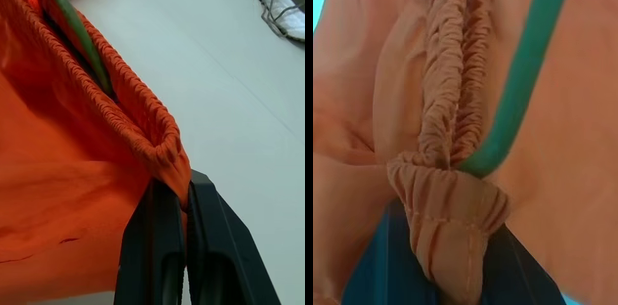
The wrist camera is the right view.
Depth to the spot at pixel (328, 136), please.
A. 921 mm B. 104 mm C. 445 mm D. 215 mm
B
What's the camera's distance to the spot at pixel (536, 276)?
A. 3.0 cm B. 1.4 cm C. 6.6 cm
C
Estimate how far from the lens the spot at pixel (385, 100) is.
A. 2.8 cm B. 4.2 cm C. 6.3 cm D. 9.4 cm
D
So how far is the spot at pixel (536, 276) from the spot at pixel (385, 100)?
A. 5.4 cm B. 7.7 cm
A
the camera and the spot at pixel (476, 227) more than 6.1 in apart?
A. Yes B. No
B
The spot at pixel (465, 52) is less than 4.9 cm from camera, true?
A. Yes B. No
B
